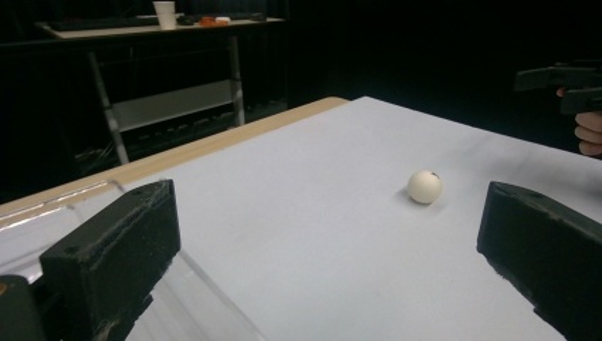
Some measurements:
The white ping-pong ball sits 0.363 m from the camera.
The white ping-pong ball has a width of 0.038 m.
